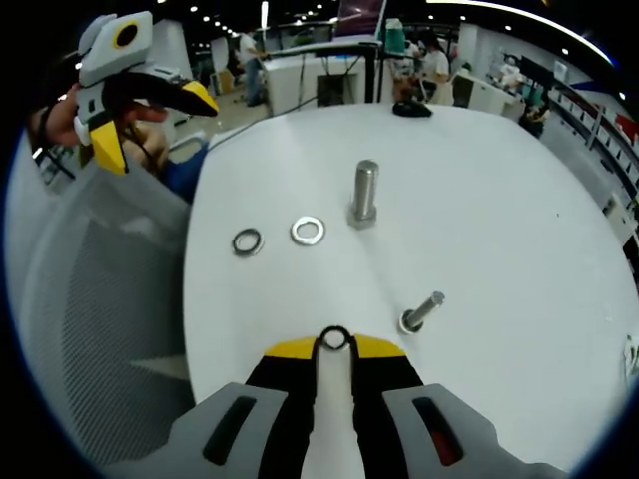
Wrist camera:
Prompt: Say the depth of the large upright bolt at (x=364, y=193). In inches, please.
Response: 7.2 inches.

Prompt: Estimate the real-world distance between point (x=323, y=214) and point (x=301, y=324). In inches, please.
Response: 4.7 inches.

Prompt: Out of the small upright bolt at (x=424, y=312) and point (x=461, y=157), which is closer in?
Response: The small upright bolt at (x=424, y=312).

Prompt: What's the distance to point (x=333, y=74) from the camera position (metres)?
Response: 1.574 metres.

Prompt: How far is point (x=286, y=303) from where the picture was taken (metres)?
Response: 0.170 metres.

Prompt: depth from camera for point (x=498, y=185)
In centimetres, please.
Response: 25.7 centimetres.

